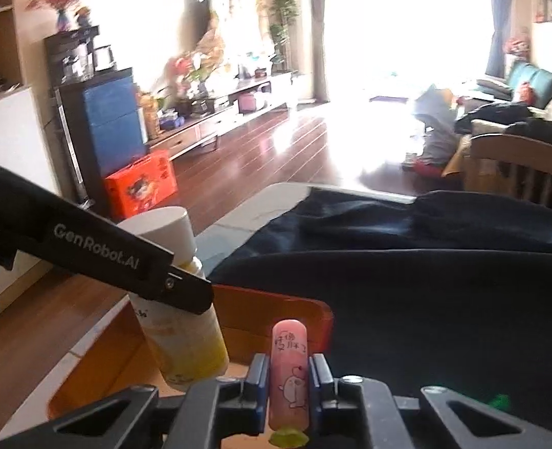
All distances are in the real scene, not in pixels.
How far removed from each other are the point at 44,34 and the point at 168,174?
128.4 cm

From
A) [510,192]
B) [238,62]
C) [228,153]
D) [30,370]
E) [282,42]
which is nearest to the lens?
[510,192]

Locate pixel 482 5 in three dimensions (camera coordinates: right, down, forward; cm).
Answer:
(234.1, -267.2, 347.9)

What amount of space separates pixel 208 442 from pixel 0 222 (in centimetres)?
8.6

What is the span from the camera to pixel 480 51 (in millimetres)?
3775

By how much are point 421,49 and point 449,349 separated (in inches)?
183.59

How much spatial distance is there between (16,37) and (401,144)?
9.452ft

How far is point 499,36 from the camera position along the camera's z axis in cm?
355.9

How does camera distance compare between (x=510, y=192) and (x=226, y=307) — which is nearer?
(x=226, y=307)

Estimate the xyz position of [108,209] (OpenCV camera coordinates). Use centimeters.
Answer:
(-101.2, -11.1, 215.7)

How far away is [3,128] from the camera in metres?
1.467

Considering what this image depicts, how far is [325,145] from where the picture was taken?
3326 millimetres

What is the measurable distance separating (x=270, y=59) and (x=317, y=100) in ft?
3.014

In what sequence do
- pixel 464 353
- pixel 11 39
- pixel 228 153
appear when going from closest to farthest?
pixel 464 353 < pixel 11 39 < pixel 228 153

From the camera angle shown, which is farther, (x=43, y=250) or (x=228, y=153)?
(x=228, y=153)

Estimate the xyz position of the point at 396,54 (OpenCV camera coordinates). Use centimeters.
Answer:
(144.3, -214.2, 422.3)

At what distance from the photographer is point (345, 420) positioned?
0.289ft

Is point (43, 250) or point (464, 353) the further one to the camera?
point (464, 353)

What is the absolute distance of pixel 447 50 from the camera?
3944 millimetres

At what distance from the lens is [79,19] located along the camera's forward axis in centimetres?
191.3

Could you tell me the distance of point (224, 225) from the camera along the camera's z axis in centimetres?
58.1

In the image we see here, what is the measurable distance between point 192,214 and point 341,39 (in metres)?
3.325

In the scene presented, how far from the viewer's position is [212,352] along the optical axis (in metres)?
0.210
